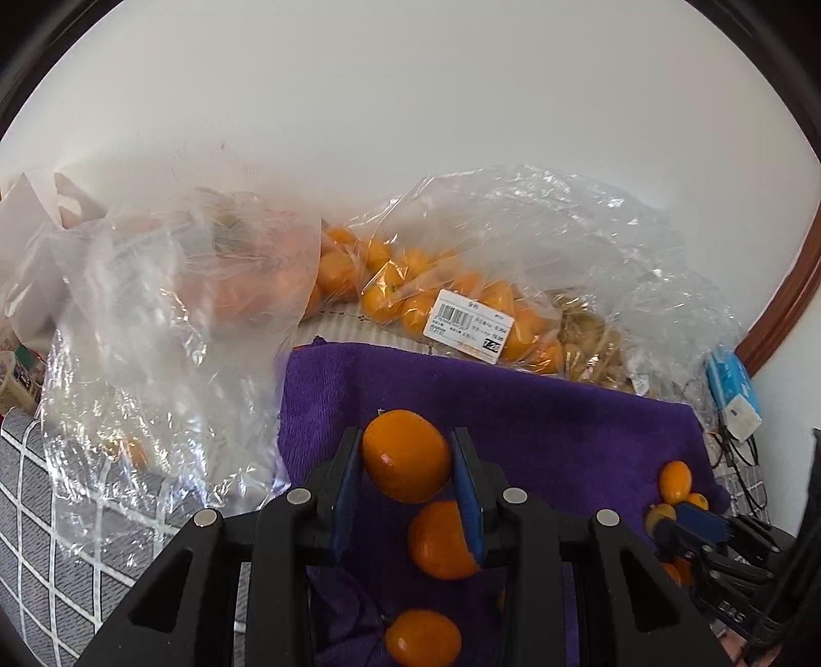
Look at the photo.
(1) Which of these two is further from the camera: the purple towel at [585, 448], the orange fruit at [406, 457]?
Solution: The purple towel
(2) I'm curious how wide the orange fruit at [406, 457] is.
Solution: 0.03 m
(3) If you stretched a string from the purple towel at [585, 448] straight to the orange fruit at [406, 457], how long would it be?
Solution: 0.17 m
